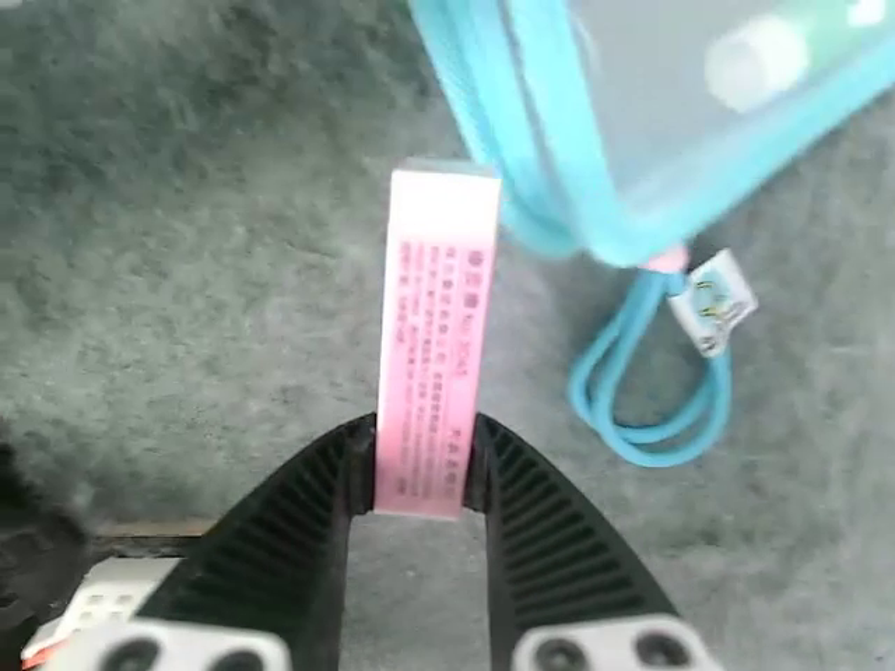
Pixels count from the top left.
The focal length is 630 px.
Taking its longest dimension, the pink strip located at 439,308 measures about 6.9 cm.
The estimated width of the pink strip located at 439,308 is 1.8 cm.
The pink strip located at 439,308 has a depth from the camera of 11.0 cm.
